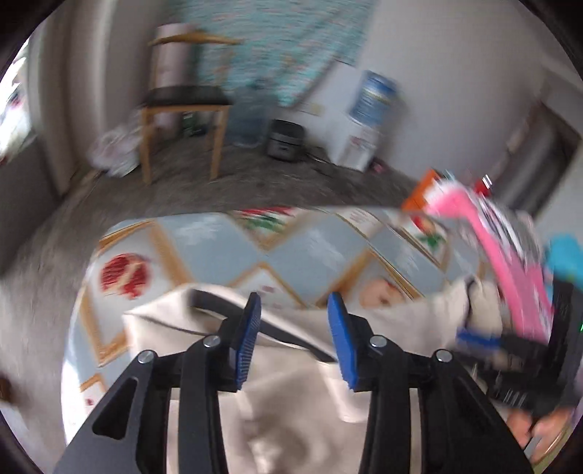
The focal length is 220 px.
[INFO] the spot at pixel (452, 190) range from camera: 54.2 cm
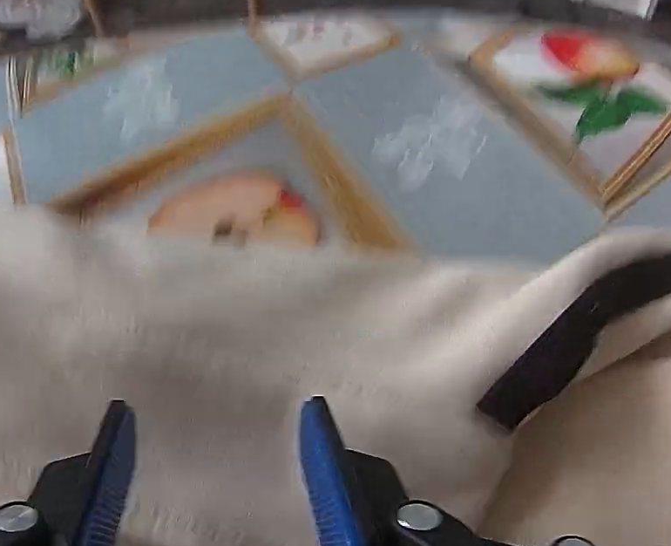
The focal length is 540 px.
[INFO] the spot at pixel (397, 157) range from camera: 20.0 cm
